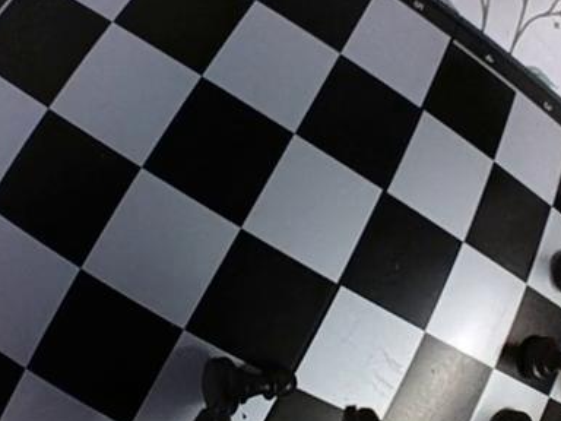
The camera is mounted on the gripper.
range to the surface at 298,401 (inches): 5.3
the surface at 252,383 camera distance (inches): 4.9
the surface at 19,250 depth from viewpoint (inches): 4.7
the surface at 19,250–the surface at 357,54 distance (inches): 4.6
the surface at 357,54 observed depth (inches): 6.0
